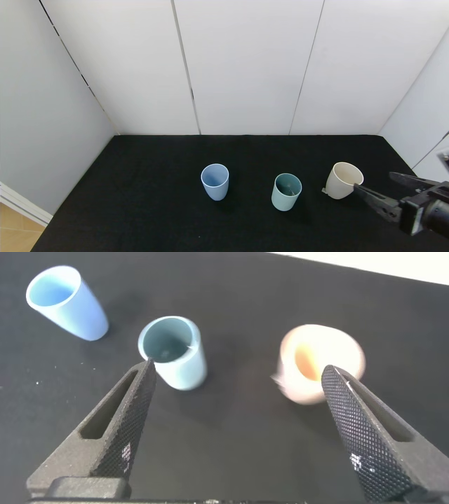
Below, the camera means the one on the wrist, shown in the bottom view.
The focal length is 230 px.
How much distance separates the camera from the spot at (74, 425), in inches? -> About 13.8 in from the camera.
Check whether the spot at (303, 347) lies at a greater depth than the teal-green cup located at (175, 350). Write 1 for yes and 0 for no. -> 0
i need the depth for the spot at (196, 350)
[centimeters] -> About 27.8 cm from the camera.
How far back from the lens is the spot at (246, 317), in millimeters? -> It's 401 mm away.
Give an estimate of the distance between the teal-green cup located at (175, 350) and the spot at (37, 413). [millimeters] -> Around 247 mm.
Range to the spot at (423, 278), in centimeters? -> About 41.1 cm.
